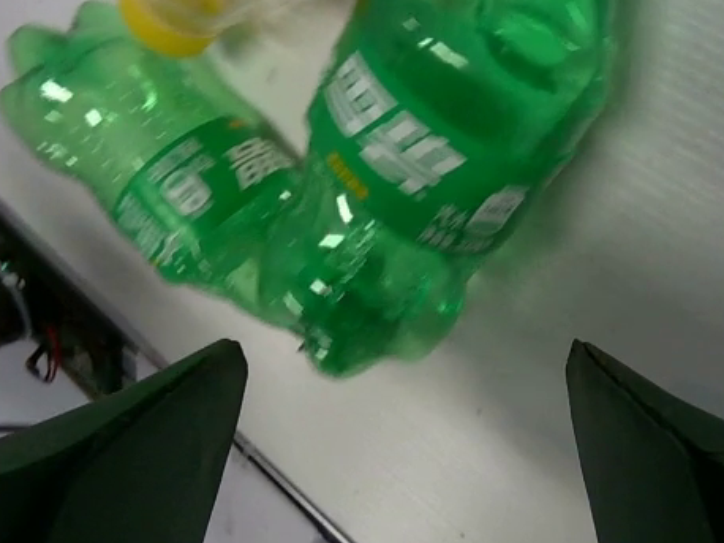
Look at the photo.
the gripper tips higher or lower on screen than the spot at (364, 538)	higher
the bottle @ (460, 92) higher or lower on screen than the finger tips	higher
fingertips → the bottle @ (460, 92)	6.2 cm
